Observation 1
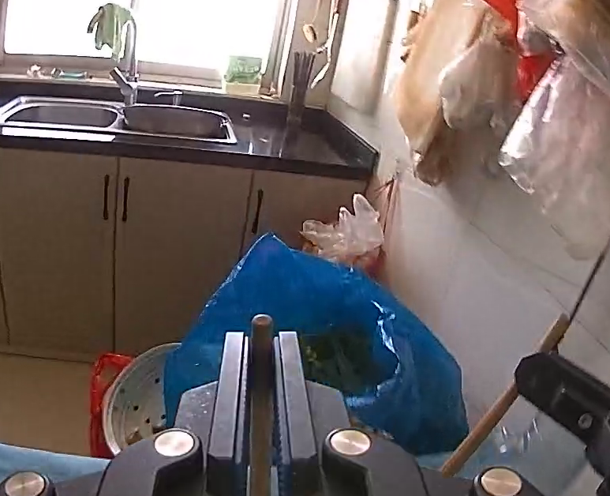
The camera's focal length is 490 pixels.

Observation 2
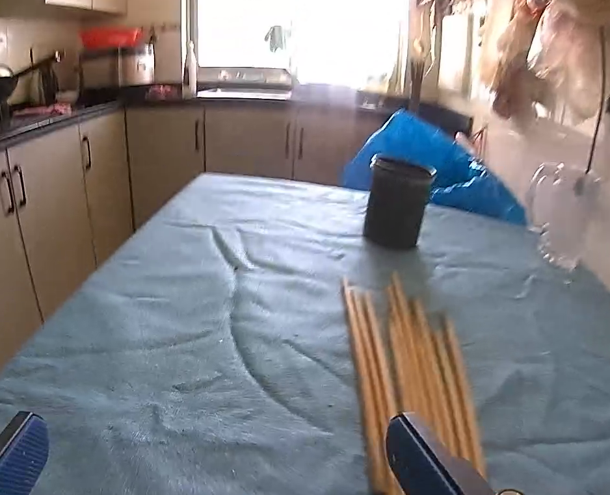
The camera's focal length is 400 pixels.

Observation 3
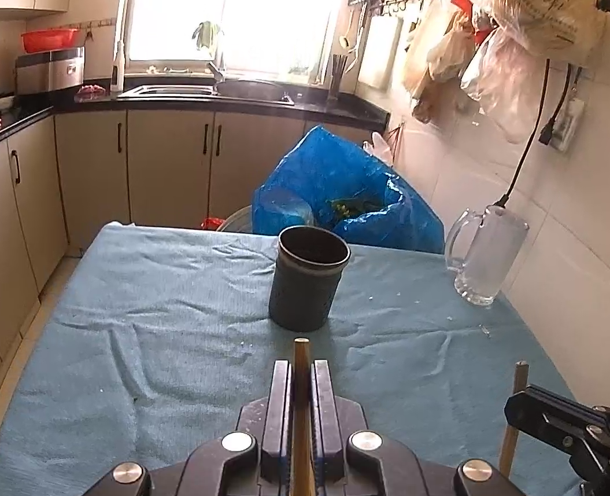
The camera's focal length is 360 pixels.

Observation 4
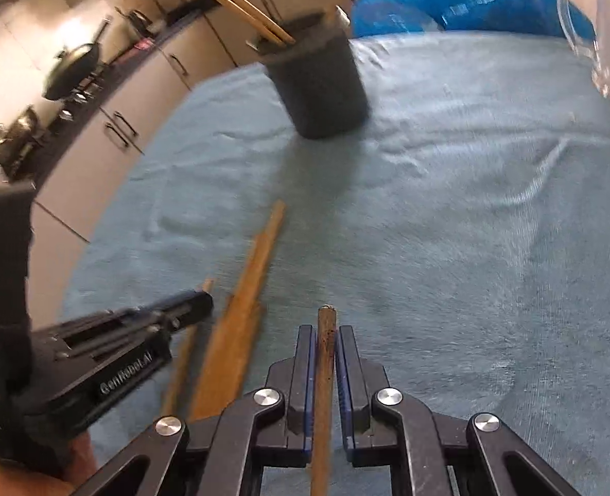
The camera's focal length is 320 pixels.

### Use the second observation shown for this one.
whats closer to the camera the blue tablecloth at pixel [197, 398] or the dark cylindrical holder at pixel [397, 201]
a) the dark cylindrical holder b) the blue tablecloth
b)

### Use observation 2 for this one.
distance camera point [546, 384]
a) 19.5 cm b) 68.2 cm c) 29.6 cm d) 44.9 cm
c)

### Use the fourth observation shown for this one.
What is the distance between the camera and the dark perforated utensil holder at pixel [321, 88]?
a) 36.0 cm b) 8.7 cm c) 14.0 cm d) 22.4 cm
d)

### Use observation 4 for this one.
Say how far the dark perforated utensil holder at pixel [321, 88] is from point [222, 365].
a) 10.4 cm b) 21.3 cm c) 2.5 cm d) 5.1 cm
b)

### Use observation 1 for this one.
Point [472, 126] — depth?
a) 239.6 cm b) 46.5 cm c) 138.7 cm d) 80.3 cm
d)

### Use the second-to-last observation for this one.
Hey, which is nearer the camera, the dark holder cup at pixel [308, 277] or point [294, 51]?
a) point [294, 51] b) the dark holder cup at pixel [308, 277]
b)

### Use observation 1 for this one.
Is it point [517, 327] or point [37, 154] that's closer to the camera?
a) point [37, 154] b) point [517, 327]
b)

